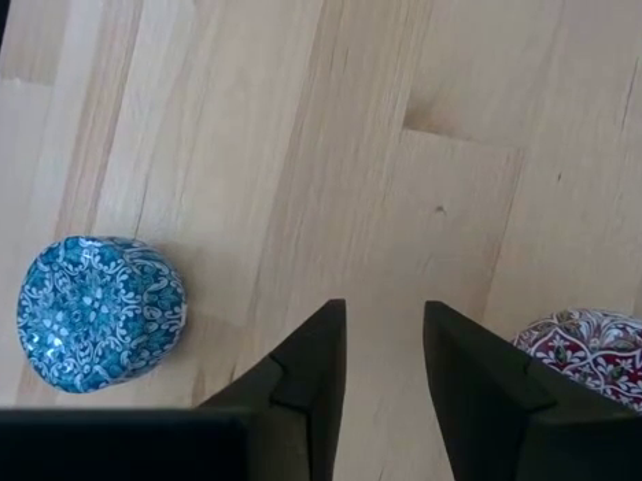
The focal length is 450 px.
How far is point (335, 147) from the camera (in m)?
0.175
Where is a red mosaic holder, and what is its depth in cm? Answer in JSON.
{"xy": [624, 363], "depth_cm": 11.4}
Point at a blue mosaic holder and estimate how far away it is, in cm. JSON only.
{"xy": [100, 314], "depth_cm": 16.3}
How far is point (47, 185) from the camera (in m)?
0.216
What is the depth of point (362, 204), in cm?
17.1
